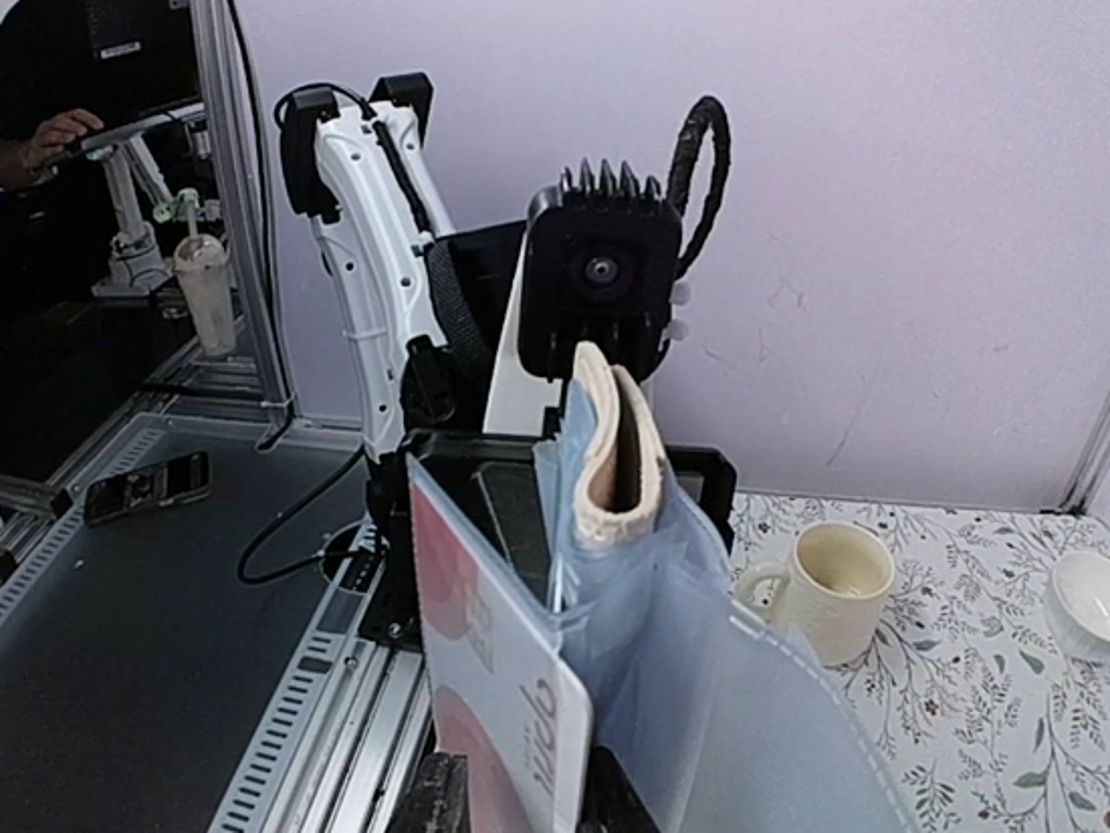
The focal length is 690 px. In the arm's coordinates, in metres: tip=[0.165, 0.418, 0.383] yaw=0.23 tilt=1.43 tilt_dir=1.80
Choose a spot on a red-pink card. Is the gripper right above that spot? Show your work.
Red-pink card: at (511, 706)
Where the gripper would land: (516, 778)
Offset right in the image ≈ 0.000 m
Offset up in the image ≈ 0.000 m
Image right, in the arm's axes = (cos(yaw), sin(yaw)) = (cos(0.23), sin(0.23)) = (0.974, 0.228)
Image up, in the arm's axes = (-sin(yaw), cos(yaw)) = (-0.228, 0.974)
Move = offset right × image right + offset up × image up = 0.000 × (0.974, 0.228) + 0.000 × (-0.228, 0.974) = (0.000, 0.000) m
Goal = tip + move = (0.165, 0.418) + (0.000, 0.000) = (0.165, 0.418) m
Length of the move = √(0.000² + 0.000²) = 0.000 m
Lined up (within 0.02 m)? 0.000 < 0.02, so yes
